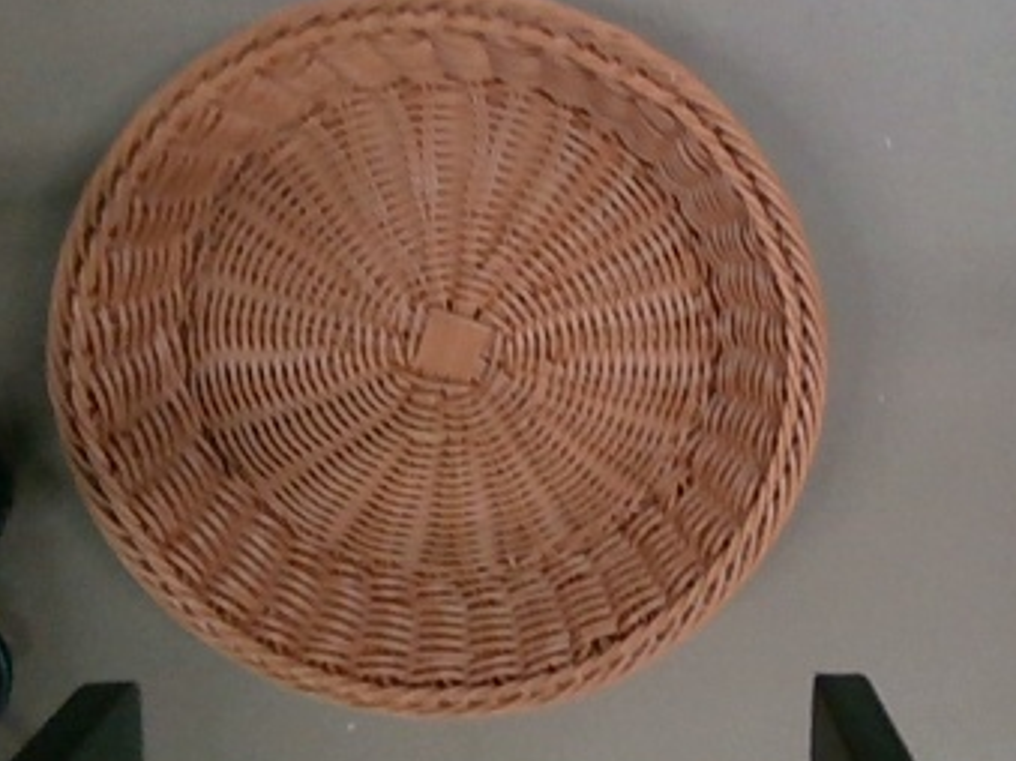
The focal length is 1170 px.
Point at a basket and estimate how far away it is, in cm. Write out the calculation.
Position in the image: (439, 313)
Opposite edges: (49, 349), (822, 349)
Size in the image = 822 − 49 = 773 px
Actual size ≈ 29.3 cm
Depth = focal length × actual size ÷ size in the image = 1170 × 29.3 ÷ 773 = 44.3 cm
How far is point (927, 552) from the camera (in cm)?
53.4
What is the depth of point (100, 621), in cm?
50.8
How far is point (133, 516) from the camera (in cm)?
44.8
